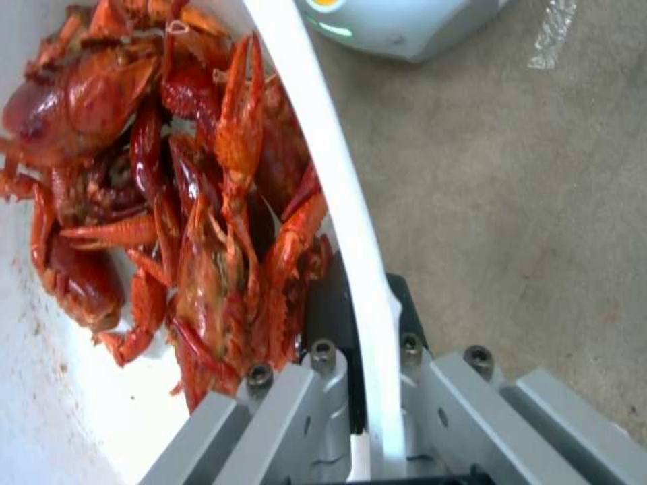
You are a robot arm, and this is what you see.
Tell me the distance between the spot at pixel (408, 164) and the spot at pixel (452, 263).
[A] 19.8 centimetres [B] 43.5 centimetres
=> A
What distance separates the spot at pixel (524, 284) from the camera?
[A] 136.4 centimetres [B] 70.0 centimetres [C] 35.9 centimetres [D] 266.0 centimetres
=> B
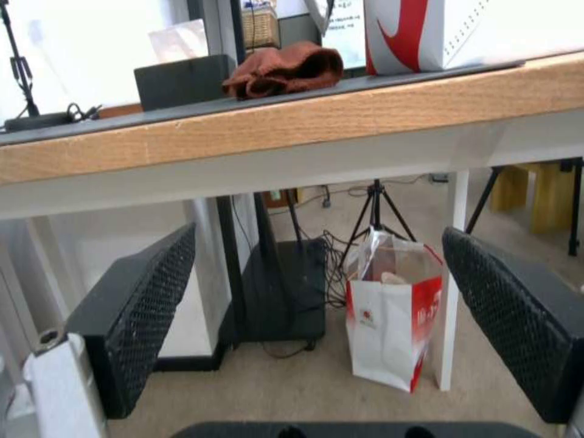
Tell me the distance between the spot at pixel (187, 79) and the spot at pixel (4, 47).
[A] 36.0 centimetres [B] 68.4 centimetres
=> B
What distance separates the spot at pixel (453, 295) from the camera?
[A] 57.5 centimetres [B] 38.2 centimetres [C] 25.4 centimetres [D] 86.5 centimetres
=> D
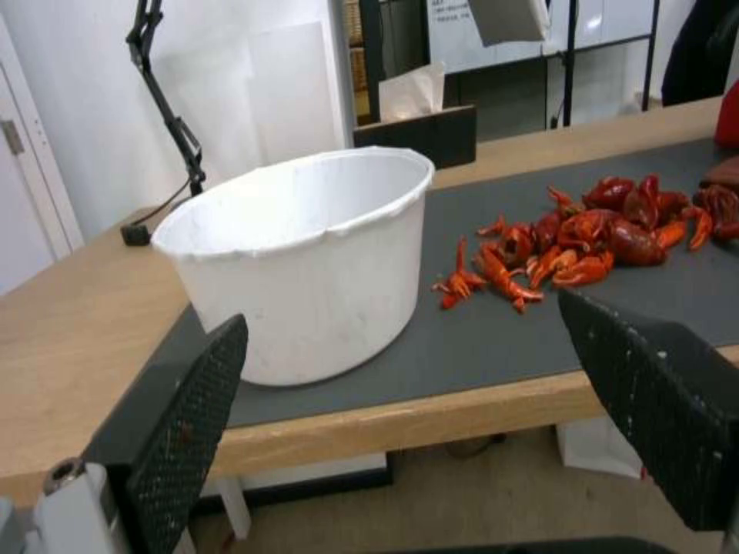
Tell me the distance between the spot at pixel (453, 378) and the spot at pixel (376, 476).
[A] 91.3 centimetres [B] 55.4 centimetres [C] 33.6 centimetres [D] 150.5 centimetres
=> A
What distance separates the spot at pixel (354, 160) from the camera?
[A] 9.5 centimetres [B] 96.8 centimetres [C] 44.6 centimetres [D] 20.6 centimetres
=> C
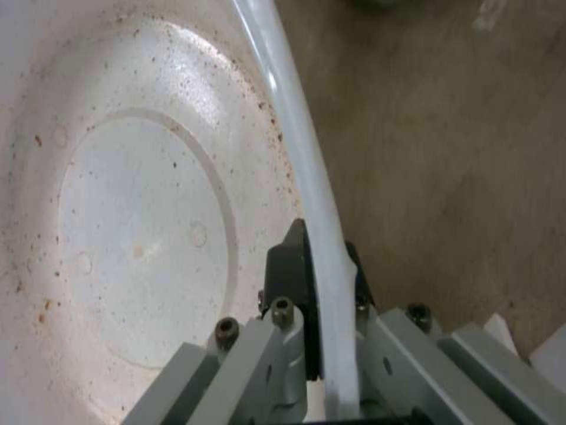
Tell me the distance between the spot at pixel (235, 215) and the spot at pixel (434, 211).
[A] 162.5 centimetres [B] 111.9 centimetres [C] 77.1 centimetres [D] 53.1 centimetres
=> C
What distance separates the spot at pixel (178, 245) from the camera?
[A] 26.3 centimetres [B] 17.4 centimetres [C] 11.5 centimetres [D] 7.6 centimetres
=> B
